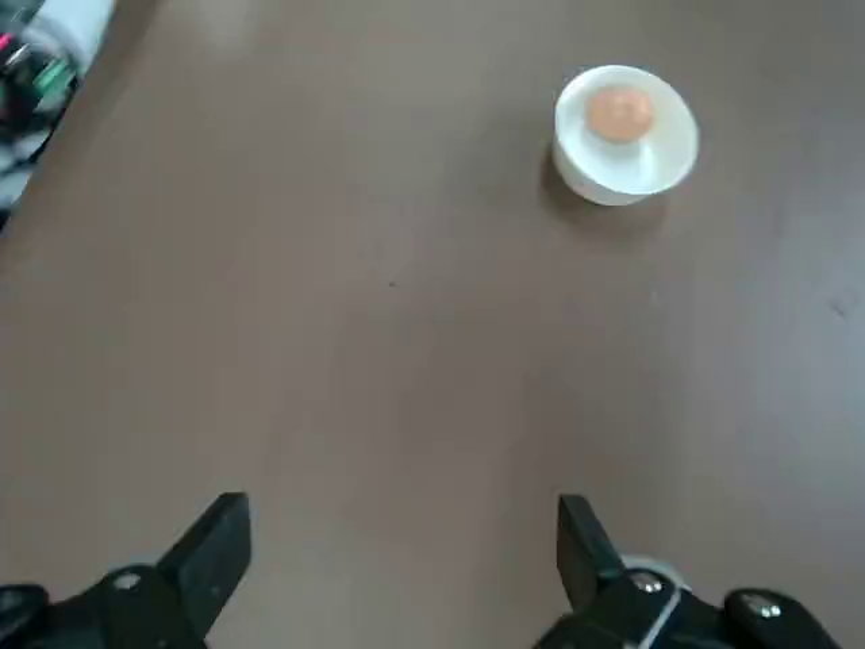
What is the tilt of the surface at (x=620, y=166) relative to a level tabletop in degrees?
3
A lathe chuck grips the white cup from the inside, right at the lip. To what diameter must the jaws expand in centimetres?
11.0
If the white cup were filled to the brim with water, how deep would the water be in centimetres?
4.6
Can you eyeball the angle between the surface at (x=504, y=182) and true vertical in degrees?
90
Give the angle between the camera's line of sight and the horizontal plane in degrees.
75
